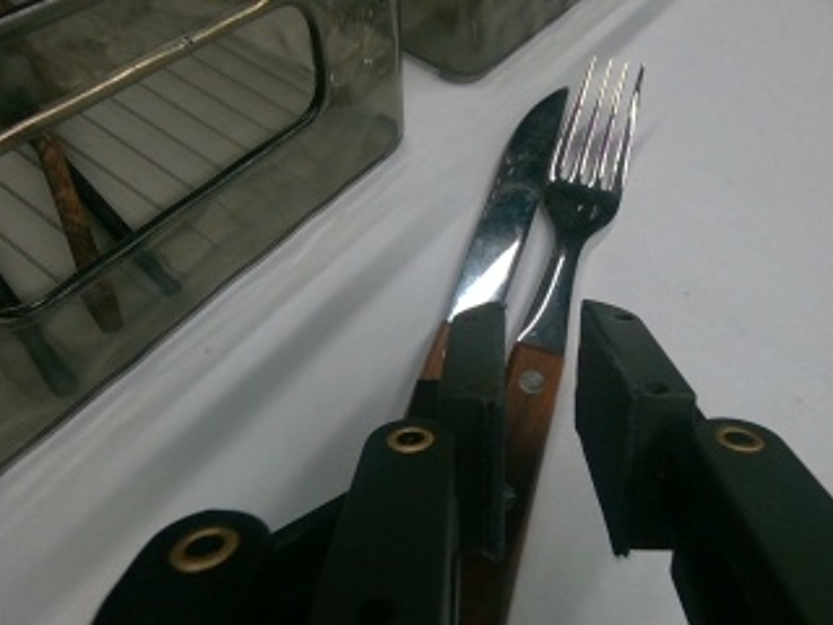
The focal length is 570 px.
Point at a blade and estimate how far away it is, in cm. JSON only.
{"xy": [524, 162], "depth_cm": 17.9}
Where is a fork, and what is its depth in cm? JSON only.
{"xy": [584, 191], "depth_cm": 17.7}
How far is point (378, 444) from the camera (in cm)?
6.9
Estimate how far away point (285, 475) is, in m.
0.125
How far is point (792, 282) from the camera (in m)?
0.168
